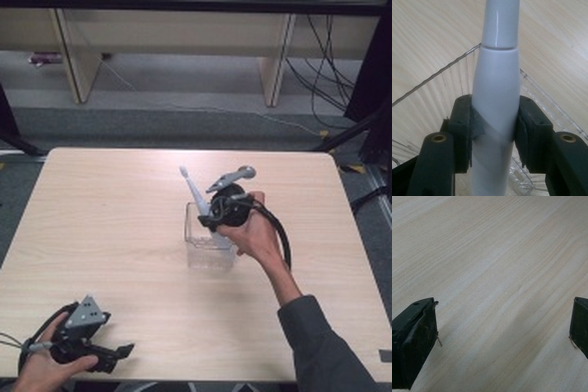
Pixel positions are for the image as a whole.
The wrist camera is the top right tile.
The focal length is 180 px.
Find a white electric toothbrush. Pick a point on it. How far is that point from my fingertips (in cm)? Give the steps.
Where the fingertips would meet: at (489, 107), depth: about 11.2 cm
White electric toothbrush: at (495, 100), depth: about 8.3 cm
Forward = object depth - fingertip depth = 8.3 - 11.2 = -2.9 cm
Right of the fingertips: about 0.0 cm
Down from the fingertips: about -0.5 cm
Straight-line distance = sqrt(forward^2 + right^2 + down^2) = sqrt((-2.9)^2 + 0.0^2 + (-0.5)^2) = 2.9 cm
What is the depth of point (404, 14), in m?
0.283
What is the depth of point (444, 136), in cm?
7.1
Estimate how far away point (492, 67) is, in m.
0.079
